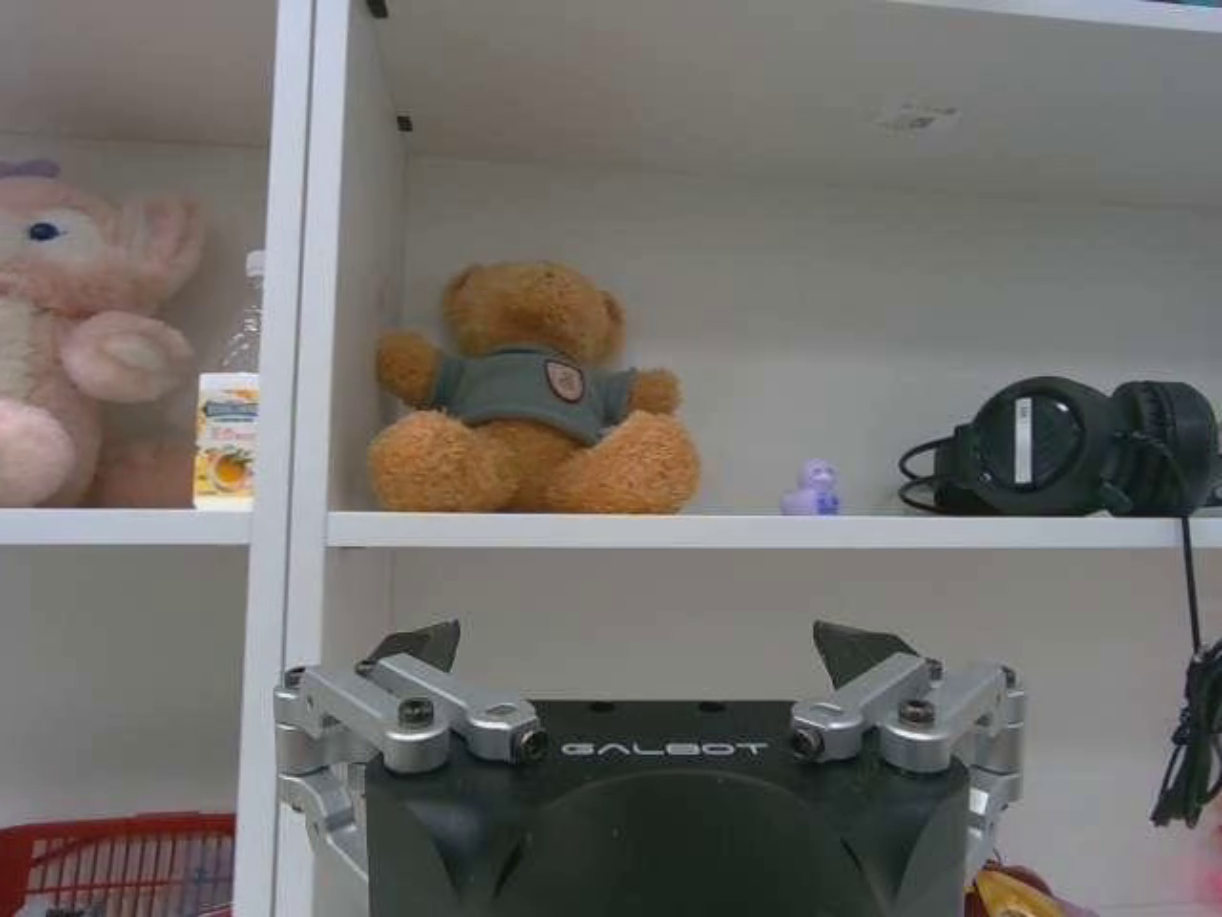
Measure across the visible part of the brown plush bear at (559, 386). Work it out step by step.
Real span ≈ 21.6 cm
Opposite edges: (383, 385), (677, 388)
Apparent span = √((677 − 383)² + (388 − 385)²) = 294 px
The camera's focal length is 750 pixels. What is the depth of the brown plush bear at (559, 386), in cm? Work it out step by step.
Distance = focal length × real span / apparent span = 750 × 21.6 / 294 = 55.1 cm
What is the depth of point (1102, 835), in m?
0.677
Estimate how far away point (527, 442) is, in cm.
51.3
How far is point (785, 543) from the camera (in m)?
0.419
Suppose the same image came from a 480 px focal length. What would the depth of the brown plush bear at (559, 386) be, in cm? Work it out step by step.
Distance = focal length × real span / apparent span = 480 × 21.6 / 294 = 35.3 cm
